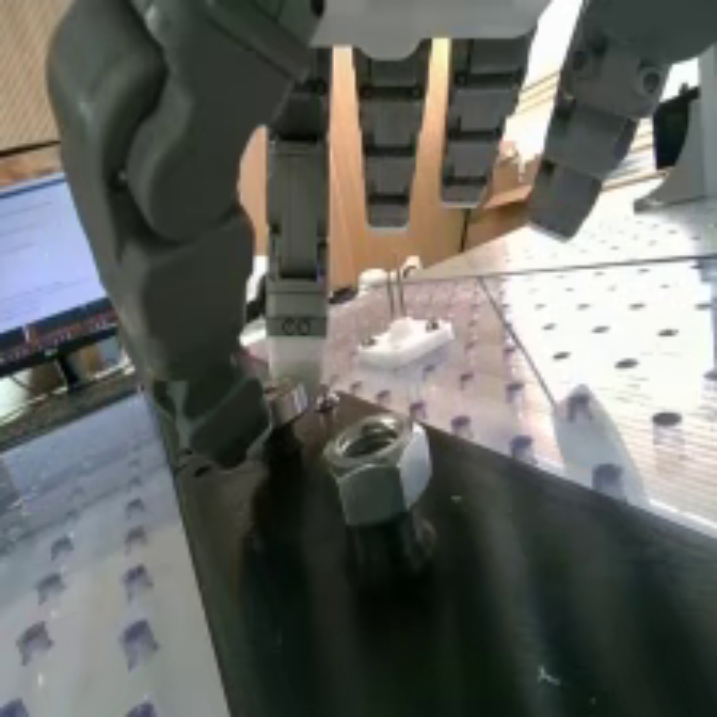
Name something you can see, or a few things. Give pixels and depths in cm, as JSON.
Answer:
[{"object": "black plate", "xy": [526, 593], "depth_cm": 6.8}, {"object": "bearing", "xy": [286, 401], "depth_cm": 13.6}, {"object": "hex nut", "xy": [379, 468], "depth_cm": 7.4}]

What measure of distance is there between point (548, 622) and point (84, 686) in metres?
0.092

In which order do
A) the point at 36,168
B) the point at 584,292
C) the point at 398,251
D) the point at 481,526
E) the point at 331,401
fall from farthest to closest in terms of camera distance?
the point at 398,251 → the point at 36,168 → the point at 584,292 → the point at 331,401 → the point at 481,526

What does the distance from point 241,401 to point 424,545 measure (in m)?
0.046

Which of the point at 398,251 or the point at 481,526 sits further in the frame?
the point at 398,251

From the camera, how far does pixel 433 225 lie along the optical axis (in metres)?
3.237

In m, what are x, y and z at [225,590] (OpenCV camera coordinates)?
(-0.029, 0.037, 0.091)

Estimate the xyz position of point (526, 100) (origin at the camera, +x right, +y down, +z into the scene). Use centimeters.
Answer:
(111.8, -132.1, 298.1)

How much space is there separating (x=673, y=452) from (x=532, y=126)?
10.769ft

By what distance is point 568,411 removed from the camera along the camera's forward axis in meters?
0.125

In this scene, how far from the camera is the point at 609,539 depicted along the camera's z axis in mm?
72

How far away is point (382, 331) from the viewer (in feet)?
0.947

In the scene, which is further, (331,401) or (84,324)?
(84,324)

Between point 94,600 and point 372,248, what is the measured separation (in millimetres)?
2915

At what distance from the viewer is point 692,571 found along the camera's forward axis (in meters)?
0.062

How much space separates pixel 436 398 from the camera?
0.162 m

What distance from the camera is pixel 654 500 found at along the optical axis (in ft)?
0.278

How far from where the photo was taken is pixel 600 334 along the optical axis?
0.169 meters
